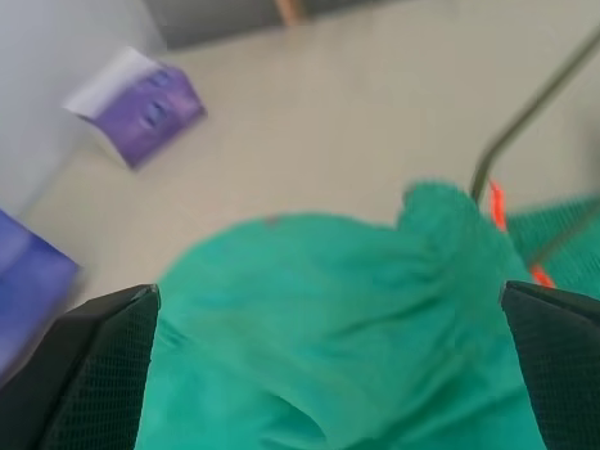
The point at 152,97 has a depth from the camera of 603 millimeters.
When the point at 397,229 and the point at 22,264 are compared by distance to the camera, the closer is the point at 397,229.
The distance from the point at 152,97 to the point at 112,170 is 99 millimeters.
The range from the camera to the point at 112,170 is 608 millimeters.
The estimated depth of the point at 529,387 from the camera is 92 millimeters.
